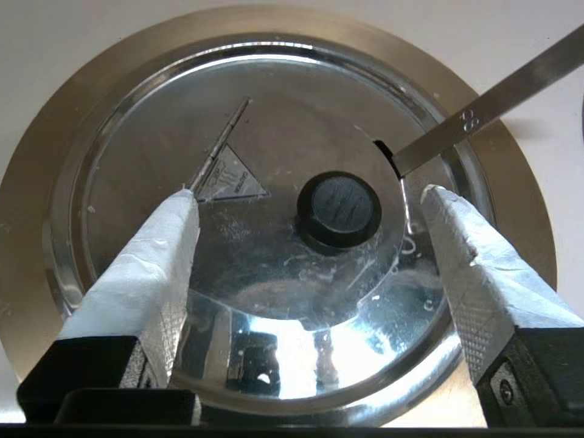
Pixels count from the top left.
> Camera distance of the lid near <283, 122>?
24.2 cm
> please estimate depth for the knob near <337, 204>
19.8 cm
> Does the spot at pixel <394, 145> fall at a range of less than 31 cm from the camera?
Yes
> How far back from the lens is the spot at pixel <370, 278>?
20.6 cm
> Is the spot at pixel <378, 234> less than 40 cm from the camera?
Yes
